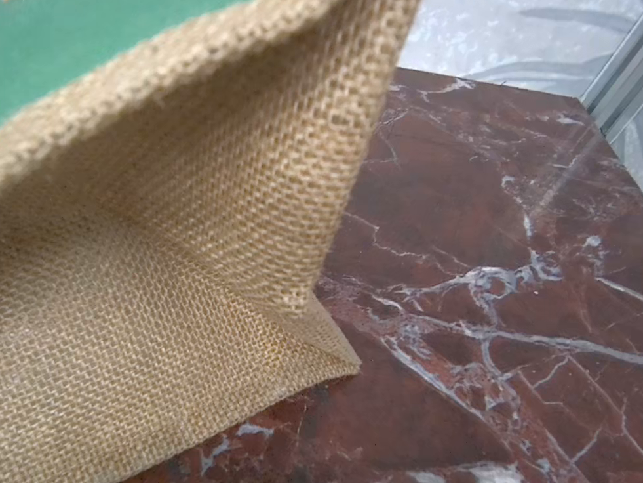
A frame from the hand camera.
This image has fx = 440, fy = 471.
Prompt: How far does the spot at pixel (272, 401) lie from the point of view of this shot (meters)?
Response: 0.169

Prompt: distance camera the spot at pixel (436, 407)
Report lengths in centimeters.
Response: 20.3

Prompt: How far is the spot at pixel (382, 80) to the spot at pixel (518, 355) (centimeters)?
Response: 19.1

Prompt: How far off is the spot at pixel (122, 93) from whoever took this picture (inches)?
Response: 2.8

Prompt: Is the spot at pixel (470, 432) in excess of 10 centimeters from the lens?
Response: yes

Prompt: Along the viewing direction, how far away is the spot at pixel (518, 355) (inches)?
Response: 9.3

